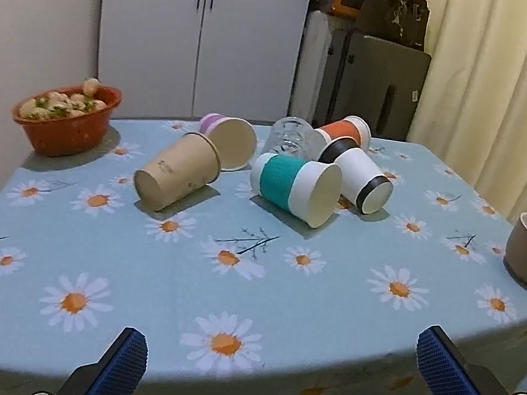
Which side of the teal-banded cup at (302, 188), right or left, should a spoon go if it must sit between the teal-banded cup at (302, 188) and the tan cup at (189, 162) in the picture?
left
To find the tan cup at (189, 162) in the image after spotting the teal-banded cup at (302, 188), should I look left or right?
left
